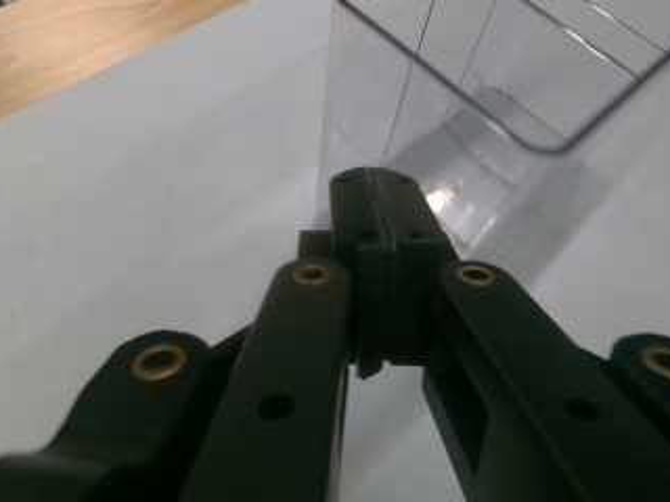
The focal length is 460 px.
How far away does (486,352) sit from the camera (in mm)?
64

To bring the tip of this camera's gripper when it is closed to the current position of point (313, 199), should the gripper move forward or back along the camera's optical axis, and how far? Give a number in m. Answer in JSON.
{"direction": "forward", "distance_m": 0.086}

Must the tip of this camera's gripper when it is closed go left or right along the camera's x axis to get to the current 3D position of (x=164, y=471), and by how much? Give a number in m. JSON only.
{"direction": "left", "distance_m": 0.025}

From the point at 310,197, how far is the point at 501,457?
0.478 feet

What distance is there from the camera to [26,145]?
194 millimetres

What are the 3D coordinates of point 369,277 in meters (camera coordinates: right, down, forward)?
(0.007, 0.005, 0.089)

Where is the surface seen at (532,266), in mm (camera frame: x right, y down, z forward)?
(82, 6, 187)

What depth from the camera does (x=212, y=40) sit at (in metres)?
0.231

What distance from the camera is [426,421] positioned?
0.515ft

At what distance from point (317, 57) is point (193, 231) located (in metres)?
0.115

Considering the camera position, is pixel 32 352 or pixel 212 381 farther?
pixel 32 352

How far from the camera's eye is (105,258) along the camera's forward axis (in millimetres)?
174

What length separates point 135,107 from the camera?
0.208 metres

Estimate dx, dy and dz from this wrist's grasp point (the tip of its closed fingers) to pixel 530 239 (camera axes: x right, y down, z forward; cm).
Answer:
(7.8, 0.0, 8.4)

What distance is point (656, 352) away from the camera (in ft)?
0.213

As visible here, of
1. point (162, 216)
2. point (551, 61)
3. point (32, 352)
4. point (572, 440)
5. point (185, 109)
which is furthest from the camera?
point (551, 61)

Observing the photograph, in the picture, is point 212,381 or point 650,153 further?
point 650,153

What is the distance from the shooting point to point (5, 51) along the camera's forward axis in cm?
23.6

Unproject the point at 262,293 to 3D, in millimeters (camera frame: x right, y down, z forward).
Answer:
(-27, 16, 173)

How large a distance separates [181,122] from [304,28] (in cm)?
8.8

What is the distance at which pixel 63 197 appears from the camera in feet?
0.604

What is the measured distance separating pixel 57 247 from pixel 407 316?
14.8 centimetres

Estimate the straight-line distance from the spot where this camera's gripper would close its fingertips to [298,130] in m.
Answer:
0.117

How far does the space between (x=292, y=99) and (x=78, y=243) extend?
11.4cm

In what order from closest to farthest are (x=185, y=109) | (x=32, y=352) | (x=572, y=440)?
(x=572, y=440) < (x=32, y=352) < (x=185, y=109)

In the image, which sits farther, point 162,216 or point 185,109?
point 185,109

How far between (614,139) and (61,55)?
28.6cm
